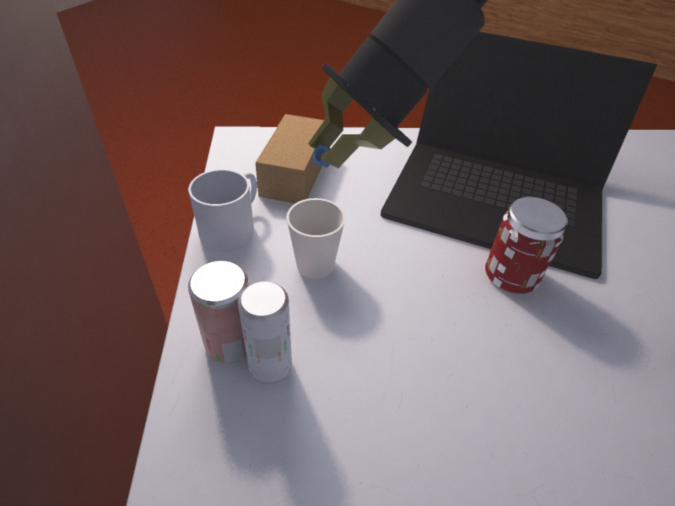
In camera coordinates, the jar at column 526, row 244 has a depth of 628 millimeters.
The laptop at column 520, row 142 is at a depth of 885 millimeters.
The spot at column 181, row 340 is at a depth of 619 millimeters.
